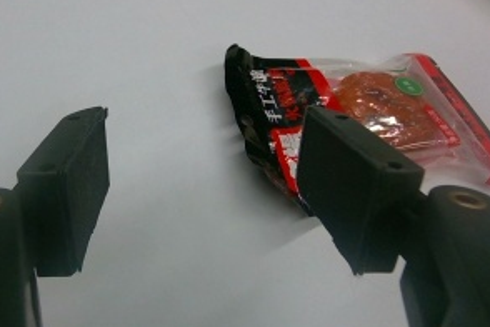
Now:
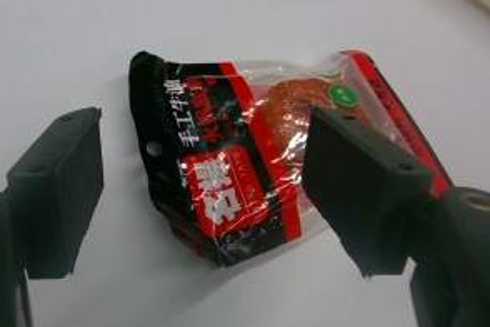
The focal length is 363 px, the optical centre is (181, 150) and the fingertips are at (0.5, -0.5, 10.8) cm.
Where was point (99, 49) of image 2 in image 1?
[194, 43]
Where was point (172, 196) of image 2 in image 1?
[264, 157]
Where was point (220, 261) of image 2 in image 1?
[306, 211]
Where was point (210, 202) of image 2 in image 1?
[293, 165]
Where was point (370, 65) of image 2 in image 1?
[432, 65]
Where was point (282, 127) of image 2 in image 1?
[355, 109]
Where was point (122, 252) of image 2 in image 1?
[222, 201]
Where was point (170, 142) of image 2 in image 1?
[258, 118]
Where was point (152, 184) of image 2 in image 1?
[249, 147]
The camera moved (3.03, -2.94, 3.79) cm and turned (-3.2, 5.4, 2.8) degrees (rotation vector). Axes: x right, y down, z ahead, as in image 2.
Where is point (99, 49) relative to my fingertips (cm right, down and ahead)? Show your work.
In image 1: (194, 43)
Lens distortion: small
With the camera's turn undone = (194, 43) rotated by (3.2, -5.4, -2.8) degrees = (154, 21)
Shift in x = 154 − 99 = 55 px
Pixels from centre = 154 − 181 = -27 px
Depth = (focal length × move right − pixels from centre × move ahead) / shift = (363 × 3.03 − (-27) × 3.79) / 55 = (1099.89 − (-102.33)) / 55 = 1202.22 / 55 = 21.9 cm
Right of the camera = (x − centre x) × depth / focal length = (99 − 181) × 21.9 / 363 = -4.9 cm
Down from the camera = (y − centre y) × depth / focal length = (49 − 150) × 21.9 / 363 = -6.1 cm
Offset = (right, down, depth) − fingertips = (-4.9, -6.1, 21.9) − (0.5, -0.5, 10.8) = (-5.4, -5.6, 11.1) cm
Would closing now pinch that exact spot? no
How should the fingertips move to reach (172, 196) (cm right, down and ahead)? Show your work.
In image 1: (264, 157)
Lens distortion: small
With the camera's turn undone = (264, 157) rotated by (3.2, -5.4, -2.8) degrees = (228, 134)
Shift in y = 134 − 196 = -62 px
Pixels from centre = 134 − 150 = -16 px
Depth = (focal length × move down − pixels from centre × move ahead) / shift = (363 × (-2.94) − (-16) × 3.79) / (-62) = (-1067.22 − (-60.64)) / (-62) = -1006.58 / (-62) = 16.2 cm
Right of the camera = (x − centre x) × depth / focal length = (172 − 181) × 16.2 / 363 = -0.4 cm
Down from the camera = (y − centre y) × depth / focal length = (196 − 150) × 16.2 / 363 = 2.1 cm
Offset = (right, down, depth) − fingertips = (-0.4, 2.1, 16.2) − (0.5, -0.5, 10.8) = (-0.9, 2.6, 5.4) cm
Would closing now pinch that exact spot? no
